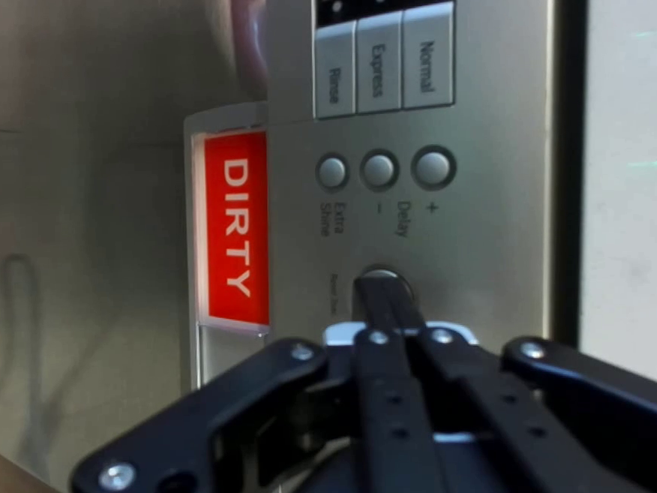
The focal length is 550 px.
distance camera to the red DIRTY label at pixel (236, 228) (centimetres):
22
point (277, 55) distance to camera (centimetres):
19
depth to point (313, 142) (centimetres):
19
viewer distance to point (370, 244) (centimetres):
18
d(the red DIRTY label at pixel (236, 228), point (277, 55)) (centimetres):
7
